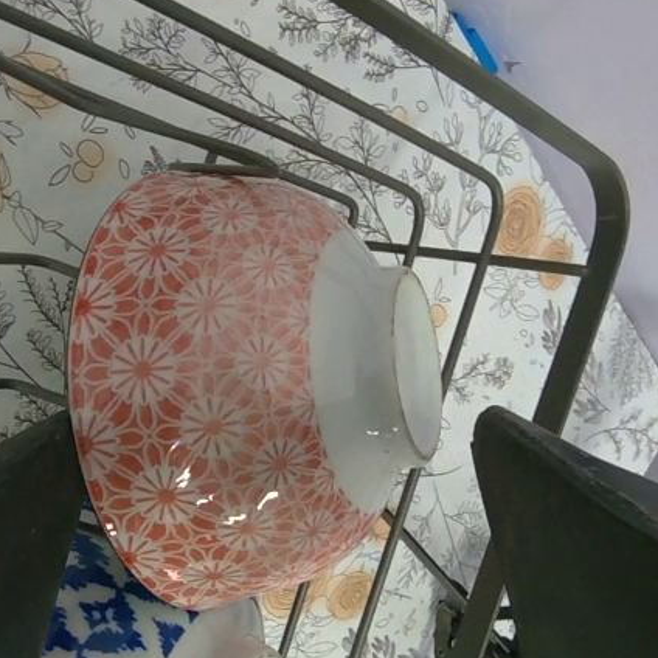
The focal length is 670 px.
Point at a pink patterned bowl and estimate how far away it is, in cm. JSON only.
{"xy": [225, 380], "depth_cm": 13.2}
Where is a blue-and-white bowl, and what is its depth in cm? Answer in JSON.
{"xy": [117, 646], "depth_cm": 15.2}
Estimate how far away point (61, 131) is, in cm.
20.6
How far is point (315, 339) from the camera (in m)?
0.140
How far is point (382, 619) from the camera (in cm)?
35.3
